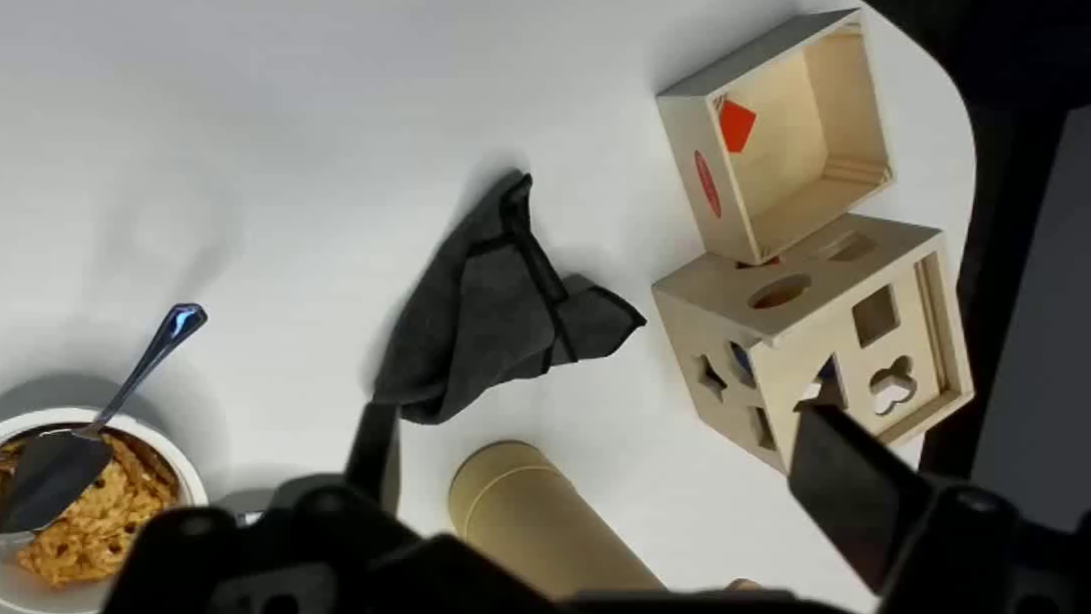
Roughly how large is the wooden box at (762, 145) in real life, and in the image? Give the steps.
True size ~ 14.9 cm
Edge pixels: (681, 174), (876, 106)
Apparent size = sqrt((876 - 681)**2 + (174 - 106)**2) = 207 px
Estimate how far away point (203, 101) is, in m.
0.45
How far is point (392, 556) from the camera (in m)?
0.10
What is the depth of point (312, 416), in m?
0.53
